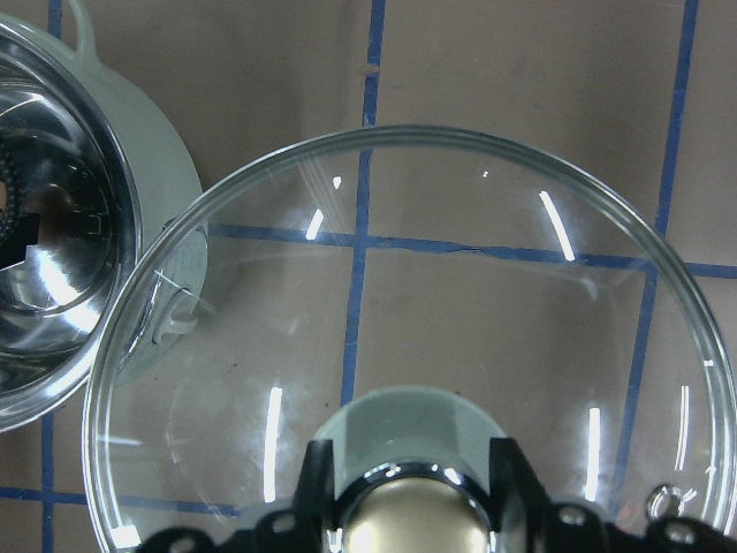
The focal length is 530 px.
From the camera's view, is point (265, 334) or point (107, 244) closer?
point (107, 244)

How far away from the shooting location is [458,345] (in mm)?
433

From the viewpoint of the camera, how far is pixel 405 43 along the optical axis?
15.83 inches

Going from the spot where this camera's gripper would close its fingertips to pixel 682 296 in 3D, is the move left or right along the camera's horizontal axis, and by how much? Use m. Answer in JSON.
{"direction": "right", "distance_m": 0.101}

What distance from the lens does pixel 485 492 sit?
0.135 metres

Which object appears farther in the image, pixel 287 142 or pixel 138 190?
pixel 287 142

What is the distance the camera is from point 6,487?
44.6 cm

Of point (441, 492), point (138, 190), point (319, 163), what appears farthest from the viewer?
point (138, 190)

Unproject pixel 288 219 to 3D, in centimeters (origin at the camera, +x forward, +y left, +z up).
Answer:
(40.6, 6.6, 4.1)

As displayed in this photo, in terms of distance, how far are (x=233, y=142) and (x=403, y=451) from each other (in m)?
0.329

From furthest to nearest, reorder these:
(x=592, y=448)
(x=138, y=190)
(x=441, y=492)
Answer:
(x=592, y=448), (x=138, y=190), (x=441, y=492)

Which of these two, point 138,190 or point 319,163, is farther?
point 138,190

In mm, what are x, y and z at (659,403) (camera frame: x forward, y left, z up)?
(402, -215, -99)

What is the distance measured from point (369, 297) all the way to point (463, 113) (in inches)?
6.34

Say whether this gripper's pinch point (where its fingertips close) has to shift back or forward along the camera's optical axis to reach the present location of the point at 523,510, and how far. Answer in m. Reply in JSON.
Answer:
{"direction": "back", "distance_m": 0.039}

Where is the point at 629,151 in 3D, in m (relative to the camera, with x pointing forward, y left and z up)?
(0.413, -0.197, 0.094)

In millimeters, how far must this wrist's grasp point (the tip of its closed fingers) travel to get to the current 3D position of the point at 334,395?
273

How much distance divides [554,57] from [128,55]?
0.323 meters

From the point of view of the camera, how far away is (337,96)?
0.407 metres

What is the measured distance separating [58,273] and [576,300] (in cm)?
38.8

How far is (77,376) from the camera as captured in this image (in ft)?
1.000

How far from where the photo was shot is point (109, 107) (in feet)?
0.961

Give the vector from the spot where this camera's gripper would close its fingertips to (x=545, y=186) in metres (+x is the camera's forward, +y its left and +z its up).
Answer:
(0.049, -0.056, 0.094)

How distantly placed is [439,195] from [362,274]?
0.286ft

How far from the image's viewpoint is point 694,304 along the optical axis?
19.2cm

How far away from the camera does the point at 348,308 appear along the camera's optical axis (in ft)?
1.404
